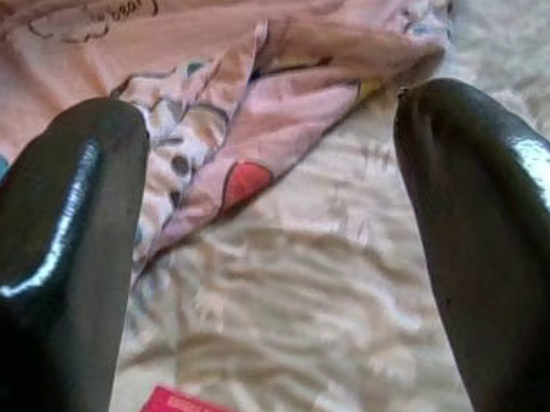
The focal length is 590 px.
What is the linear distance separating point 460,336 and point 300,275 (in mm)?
406

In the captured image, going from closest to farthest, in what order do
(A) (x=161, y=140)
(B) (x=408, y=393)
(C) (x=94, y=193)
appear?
(C) (x=94, y=193) → (B) (x=408, y=393) → (A) (x=161, y=140)

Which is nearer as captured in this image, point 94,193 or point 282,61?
point 94,193

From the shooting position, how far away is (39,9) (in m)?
0.716

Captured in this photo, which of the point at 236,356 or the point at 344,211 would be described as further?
the point at 344,211

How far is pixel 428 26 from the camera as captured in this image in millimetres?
715

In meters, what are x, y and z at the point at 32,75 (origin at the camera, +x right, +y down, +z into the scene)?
(-0.261, -0.140, 0.613)

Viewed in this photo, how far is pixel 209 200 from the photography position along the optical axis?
50.4 centimetres

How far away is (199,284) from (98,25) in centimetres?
39.4

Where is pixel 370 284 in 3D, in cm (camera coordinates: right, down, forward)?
(7.9, 6.6, 48.4)

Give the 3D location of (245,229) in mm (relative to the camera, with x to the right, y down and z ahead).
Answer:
(-27, 21, 514)

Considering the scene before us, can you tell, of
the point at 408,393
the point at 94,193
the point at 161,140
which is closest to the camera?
the point at 94,193

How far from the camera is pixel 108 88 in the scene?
60.5cm

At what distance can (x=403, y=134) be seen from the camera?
0.320ft

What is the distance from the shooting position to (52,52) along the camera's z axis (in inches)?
25.52

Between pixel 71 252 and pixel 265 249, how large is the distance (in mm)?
439

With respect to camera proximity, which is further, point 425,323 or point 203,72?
point 203,72

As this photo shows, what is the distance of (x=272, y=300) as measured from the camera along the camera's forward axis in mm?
464

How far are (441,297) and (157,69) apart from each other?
1.929ft

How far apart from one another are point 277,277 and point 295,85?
0.233 meters

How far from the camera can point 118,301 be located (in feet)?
0.262

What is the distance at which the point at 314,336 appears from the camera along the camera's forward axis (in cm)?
44.3

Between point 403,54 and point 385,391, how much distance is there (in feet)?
1.311
